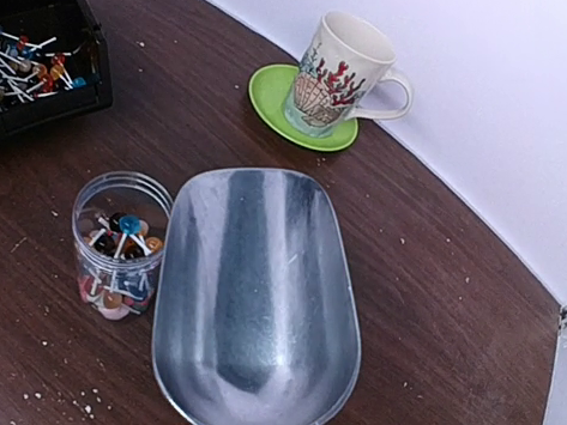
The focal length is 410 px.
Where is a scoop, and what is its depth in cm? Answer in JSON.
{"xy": [253, 305], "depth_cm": 13.1}
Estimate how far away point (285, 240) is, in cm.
14.3
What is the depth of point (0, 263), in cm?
29.7
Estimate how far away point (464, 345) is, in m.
0.428
